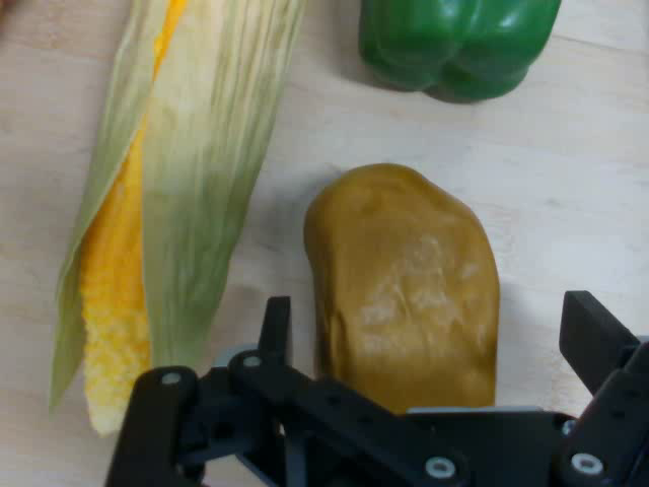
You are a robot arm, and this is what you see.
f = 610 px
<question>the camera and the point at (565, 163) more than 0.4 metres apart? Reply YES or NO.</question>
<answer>NO</answer>
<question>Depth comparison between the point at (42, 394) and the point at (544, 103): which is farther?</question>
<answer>the point at (544, 103)</answer>
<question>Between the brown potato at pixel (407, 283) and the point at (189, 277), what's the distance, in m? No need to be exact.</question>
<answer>0.06 metres</answer>
